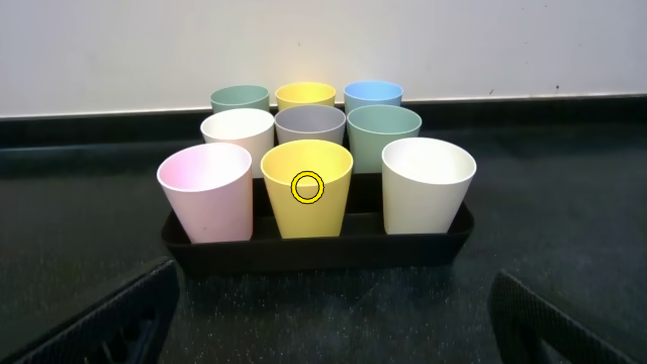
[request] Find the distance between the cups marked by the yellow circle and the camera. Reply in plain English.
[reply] Around 23.8 cm.
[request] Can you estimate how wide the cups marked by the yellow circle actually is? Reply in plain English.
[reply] I'd say 6.4 cm.
